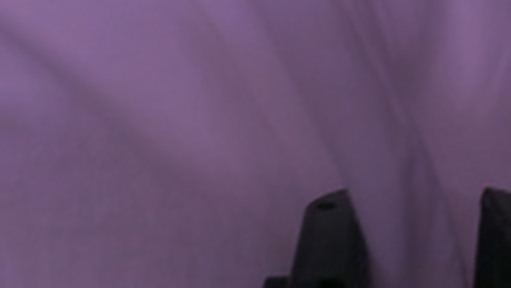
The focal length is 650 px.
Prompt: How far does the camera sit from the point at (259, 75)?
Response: roughly 12.2 cm

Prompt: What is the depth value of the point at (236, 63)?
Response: roughly 12.5 cm

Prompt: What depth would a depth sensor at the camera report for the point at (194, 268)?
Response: roughly 10.8 cm

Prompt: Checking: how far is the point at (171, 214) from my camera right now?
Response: roughly 11.5 cm

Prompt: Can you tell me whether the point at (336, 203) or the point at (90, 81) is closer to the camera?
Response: the point at (336, 203)

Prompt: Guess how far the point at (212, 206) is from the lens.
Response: roughly 11.4 cm

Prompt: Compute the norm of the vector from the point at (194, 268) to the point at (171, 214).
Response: roughly 1.2 cm

